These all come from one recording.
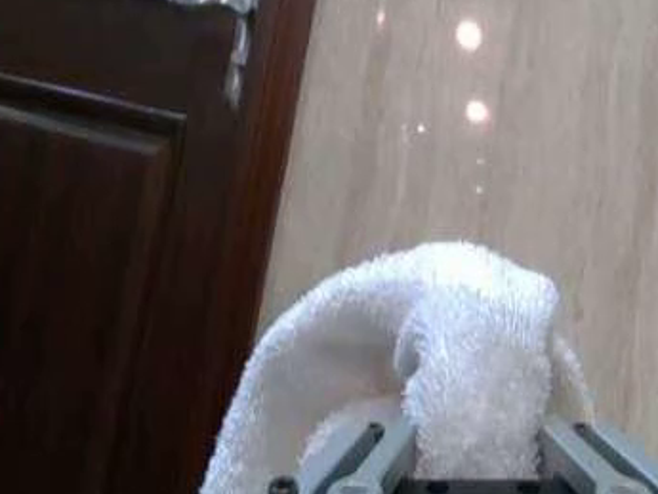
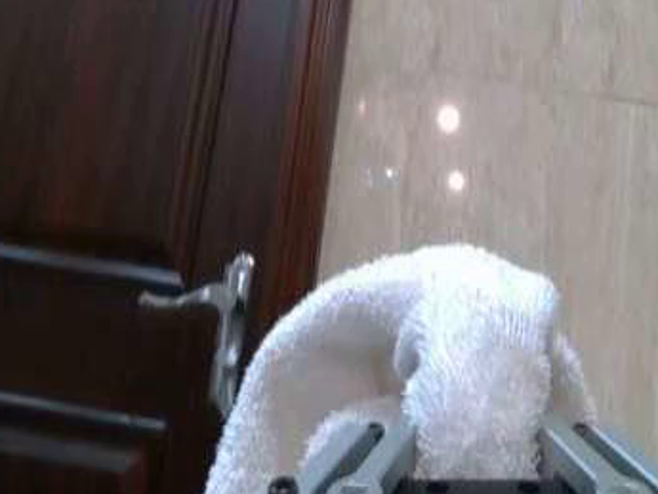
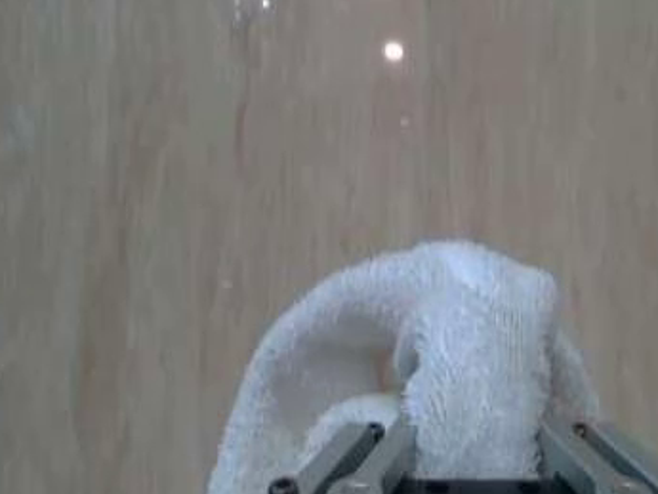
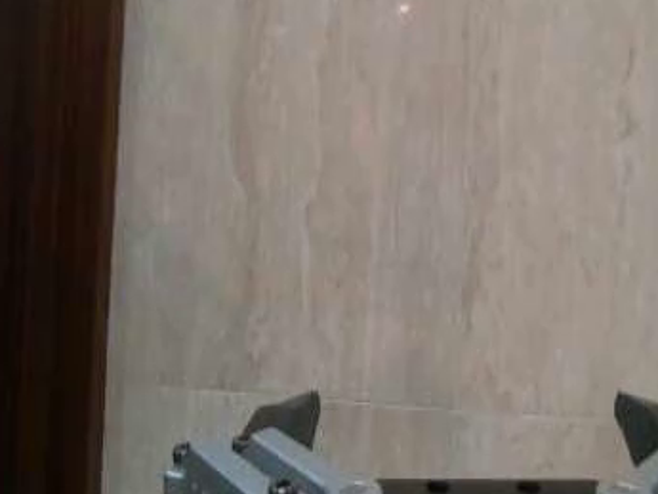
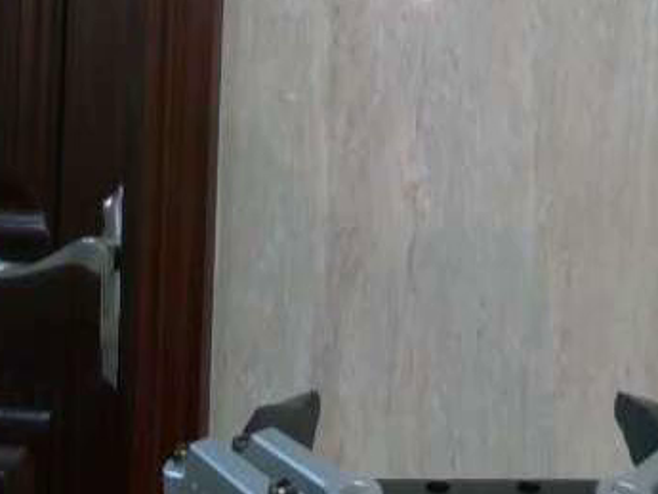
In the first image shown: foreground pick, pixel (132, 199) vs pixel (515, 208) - pixel (515, 208)
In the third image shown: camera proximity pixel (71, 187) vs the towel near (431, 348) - the towel near (431, 348)
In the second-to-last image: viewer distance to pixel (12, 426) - 465mm
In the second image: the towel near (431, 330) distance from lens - 185mm
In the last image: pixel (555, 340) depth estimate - 461mm
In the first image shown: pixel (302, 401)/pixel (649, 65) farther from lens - pixel (649, 65)
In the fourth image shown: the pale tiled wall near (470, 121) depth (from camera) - 432mm
